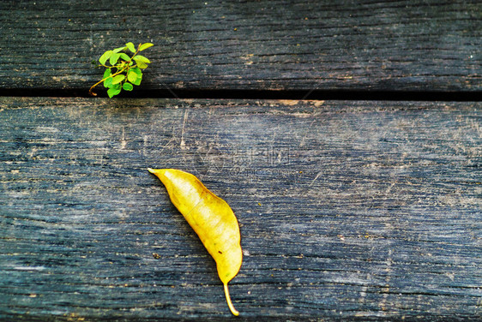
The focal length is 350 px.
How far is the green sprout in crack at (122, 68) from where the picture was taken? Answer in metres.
~0.188 m
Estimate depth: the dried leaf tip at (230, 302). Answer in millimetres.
~180 mm
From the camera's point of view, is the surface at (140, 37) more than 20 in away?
no
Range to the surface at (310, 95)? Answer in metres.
~0.198 m
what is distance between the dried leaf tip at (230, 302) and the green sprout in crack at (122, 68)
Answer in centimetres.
~13.6 cm
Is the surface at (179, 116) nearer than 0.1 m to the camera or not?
no
